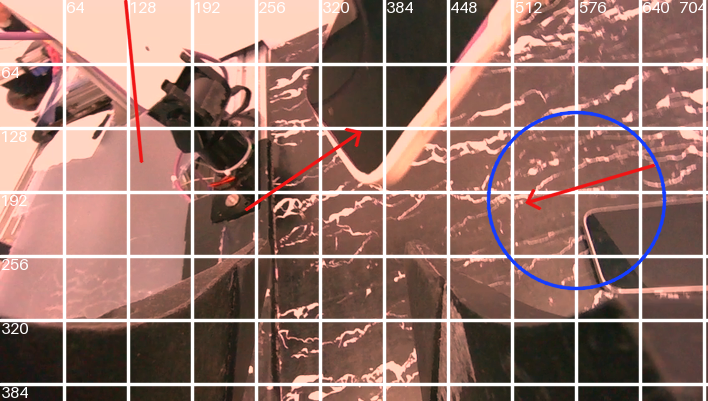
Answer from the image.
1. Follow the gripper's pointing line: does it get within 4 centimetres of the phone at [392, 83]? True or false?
False.
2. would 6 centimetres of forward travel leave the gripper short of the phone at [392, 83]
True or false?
False.
